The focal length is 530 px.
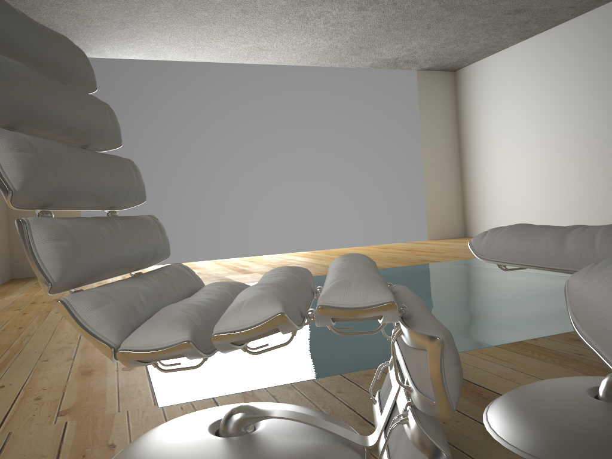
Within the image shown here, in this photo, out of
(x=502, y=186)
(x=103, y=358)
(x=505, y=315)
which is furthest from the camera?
(x=502, y=186)

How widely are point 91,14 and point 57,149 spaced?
4522 mm

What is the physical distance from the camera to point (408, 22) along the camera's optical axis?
18.4 ft

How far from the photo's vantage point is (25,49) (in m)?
1.08

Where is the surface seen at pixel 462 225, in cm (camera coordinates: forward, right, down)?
(783, 232, 17)

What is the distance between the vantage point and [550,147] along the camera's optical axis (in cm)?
625

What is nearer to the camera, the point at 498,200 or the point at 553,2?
the point at 553,2

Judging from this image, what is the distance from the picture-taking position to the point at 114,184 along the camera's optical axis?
1.17 m

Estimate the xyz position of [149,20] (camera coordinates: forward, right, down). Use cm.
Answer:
(510, -150, -186)

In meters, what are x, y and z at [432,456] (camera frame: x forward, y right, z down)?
(0.80, 0.19, 0.37)

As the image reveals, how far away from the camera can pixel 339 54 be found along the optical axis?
659cm

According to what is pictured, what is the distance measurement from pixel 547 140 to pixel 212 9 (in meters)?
4.10

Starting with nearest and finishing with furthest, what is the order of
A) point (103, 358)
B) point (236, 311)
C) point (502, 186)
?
1. point (236, 311)
2. point (103, 358)
3. point (502, 186)

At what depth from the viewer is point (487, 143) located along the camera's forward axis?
7257 millimetres

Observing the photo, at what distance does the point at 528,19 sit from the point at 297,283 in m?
5.74

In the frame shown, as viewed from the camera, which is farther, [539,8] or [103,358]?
[539,8]

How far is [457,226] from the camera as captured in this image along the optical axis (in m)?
7.79

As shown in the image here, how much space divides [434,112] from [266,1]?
3672 millimetres

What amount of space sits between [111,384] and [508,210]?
626cm

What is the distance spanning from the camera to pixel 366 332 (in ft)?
2.94

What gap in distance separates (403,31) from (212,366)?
16.5 feet

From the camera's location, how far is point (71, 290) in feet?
3.21
